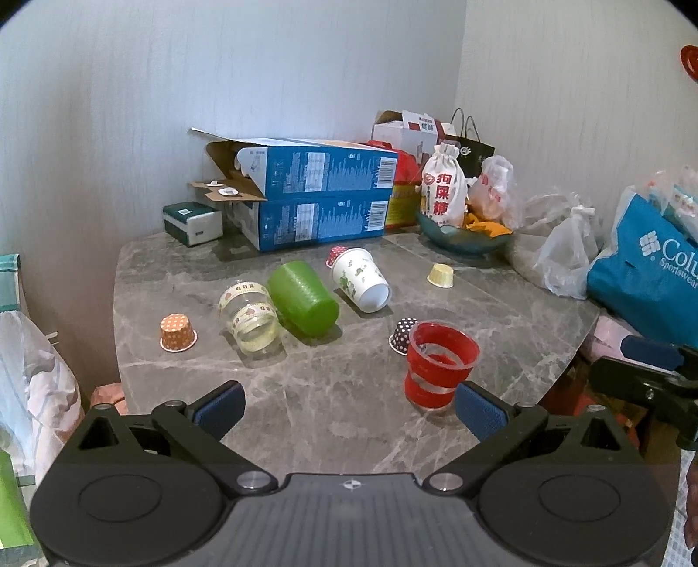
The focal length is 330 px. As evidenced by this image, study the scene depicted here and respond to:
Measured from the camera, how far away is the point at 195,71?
1.660 ft

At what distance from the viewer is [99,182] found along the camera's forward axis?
503 mm

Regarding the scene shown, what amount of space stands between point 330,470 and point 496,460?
21.2 centimetres

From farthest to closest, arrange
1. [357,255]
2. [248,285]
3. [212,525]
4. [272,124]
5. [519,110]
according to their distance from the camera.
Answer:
[519,110] → [272,124] → [357,255] → [248,285] → [212,525]

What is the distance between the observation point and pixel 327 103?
74.0cm

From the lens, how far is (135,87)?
1.462 ft

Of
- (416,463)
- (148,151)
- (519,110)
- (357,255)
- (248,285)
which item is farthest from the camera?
(519,110)

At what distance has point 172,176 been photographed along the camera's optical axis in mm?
610

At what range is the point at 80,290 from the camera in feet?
1.883

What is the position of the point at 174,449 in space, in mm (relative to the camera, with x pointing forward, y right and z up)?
(72, -46, -37)

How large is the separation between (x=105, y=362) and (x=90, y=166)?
20.02 inches

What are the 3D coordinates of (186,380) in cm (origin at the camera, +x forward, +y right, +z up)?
(30.6, -17.0, -7.4)

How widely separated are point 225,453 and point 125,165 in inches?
28.62

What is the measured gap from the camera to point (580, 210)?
0.622 meters

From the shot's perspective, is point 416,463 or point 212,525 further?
point 416,463

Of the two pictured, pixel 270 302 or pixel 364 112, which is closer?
pixel 270 302

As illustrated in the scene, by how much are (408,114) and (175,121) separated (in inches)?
24.20

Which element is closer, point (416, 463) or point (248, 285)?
point (416, 463)

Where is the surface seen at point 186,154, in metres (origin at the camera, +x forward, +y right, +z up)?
(0.604, -0.363, 0.349)

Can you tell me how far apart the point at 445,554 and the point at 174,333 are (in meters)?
0.361

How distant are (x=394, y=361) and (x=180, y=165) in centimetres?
62.2

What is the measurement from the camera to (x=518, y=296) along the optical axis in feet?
1.817

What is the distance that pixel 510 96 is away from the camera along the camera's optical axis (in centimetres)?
81.4
